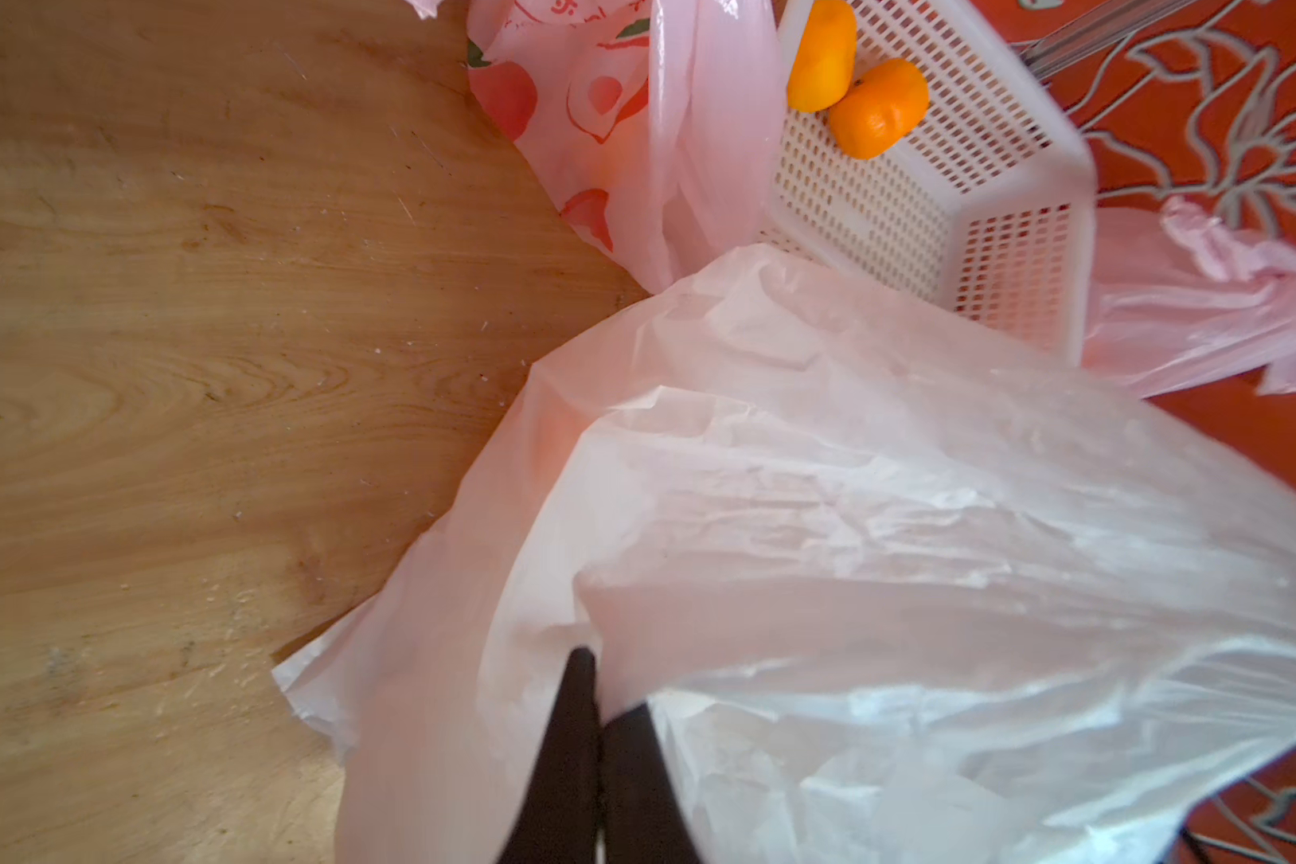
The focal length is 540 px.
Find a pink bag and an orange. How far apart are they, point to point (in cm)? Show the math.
Pink bag: at (1208, 301), depth ≈ 41.8 cm
Orange: at (826, 49), depth ≈ 40.3 cm
Difference across the image ≈ 35.3 cm
Depth difference = 41.8 - 40.3 = 1.5 cm
Distance = √(difference across the image² + depth difference²) = √(35.3² + 1.5²) = 35.3 cm
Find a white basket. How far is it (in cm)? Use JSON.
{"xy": [965, 218], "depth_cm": 55.0}
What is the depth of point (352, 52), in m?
0.32
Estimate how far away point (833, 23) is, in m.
0.40
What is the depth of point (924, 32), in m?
0.43
